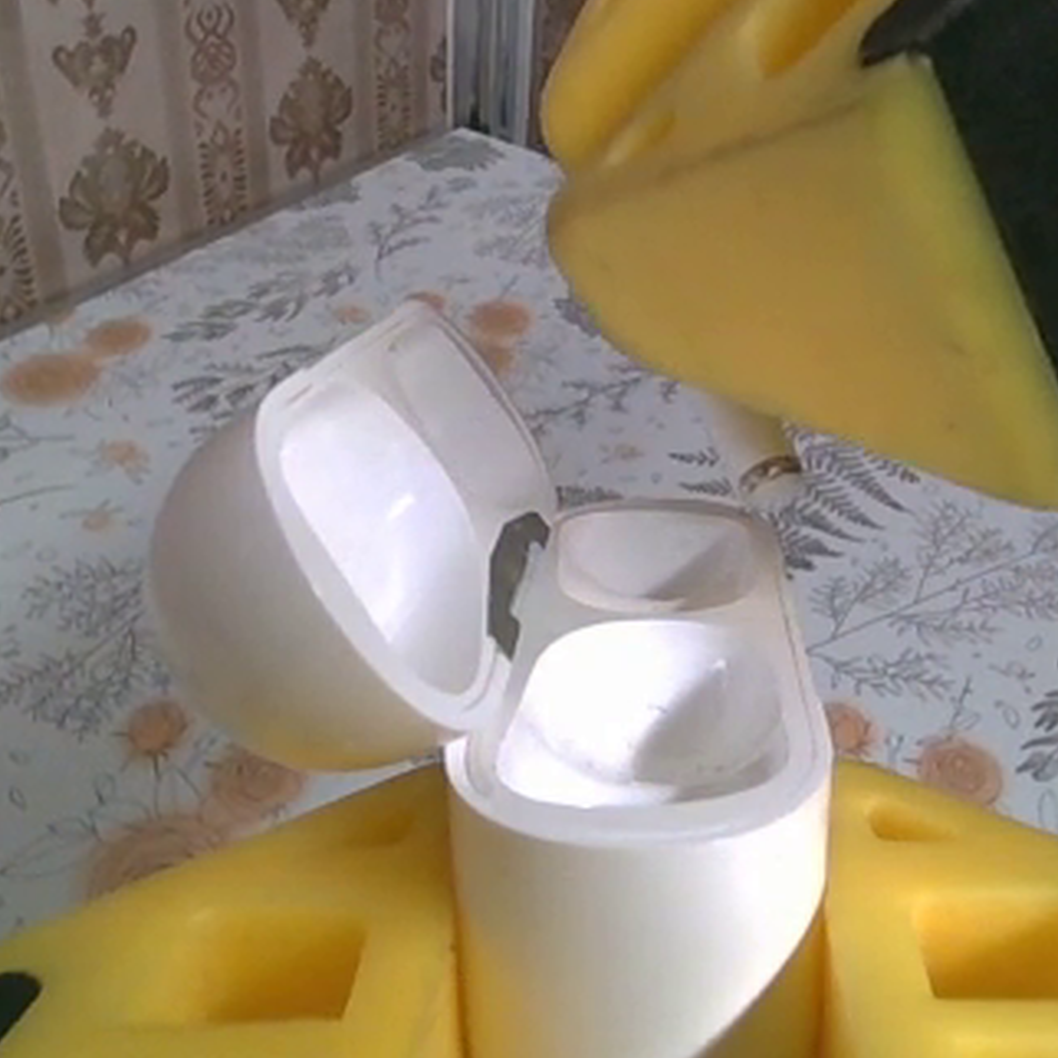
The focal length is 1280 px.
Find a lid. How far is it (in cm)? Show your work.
Position in the image: (333, 543)
Endpoints: (258, 410), (469, 728)
Size in the image = sqrt((469 - 258)**2 + (728 - 410)**2) = 382 px
Actual size ~ 2.0 cm
Depth = focal length * actual size / size in the image = 1280 * 2.0 / 382 = 6.7 cm
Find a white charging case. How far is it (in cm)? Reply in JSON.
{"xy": [625, 878], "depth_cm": 6.2}
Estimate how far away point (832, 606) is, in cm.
47.3
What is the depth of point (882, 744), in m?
0.418
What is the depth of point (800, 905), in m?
0.067
